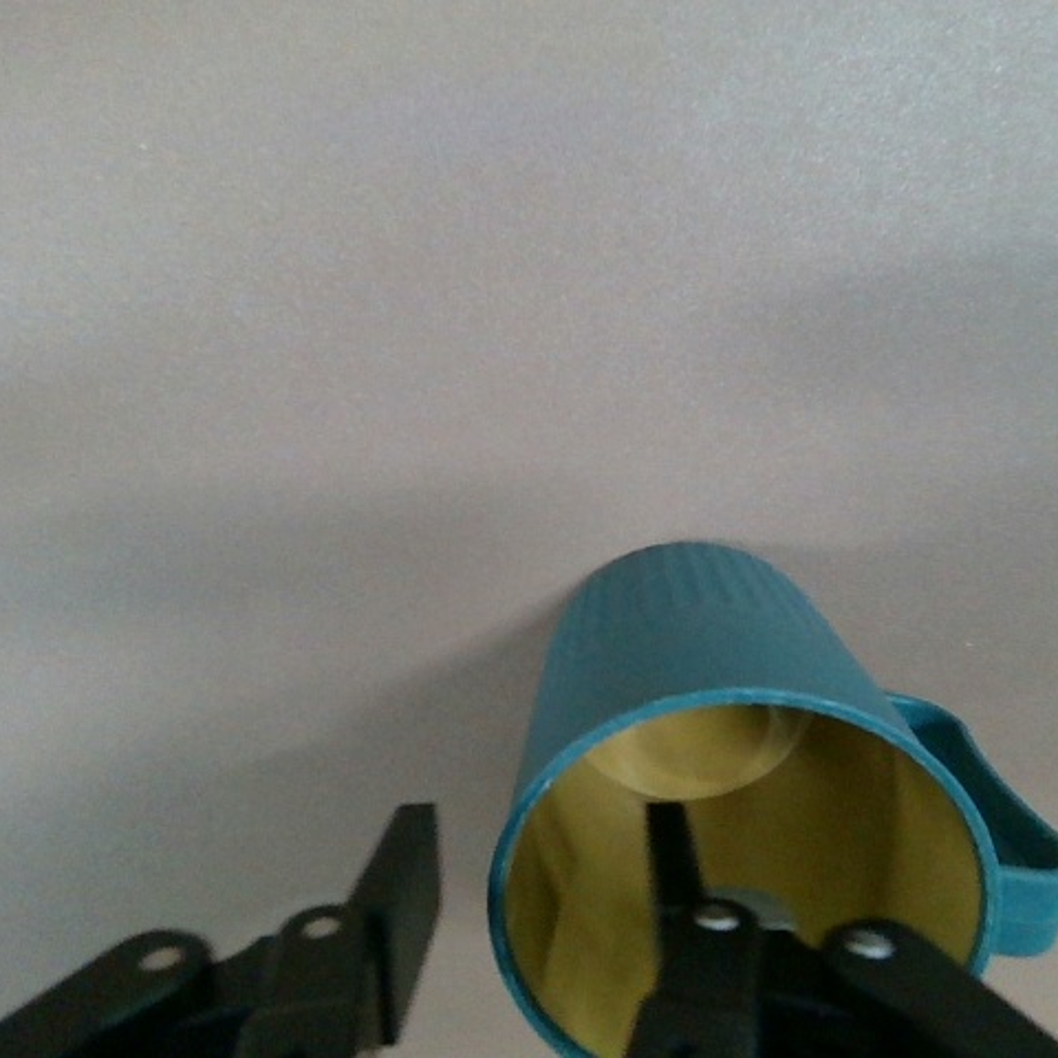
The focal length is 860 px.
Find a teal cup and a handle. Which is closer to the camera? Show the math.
Teal cup: pixel (840, 799), depth ≈ 18.5 cm
Handle: pixel (1037, 858), depth ≈ 16.4 cm
Comparison: 16.4 < 18.5
Answer: handle
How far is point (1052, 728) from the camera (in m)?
0.221
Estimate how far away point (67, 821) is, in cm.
22.8
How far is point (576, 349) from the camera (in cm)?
19.9
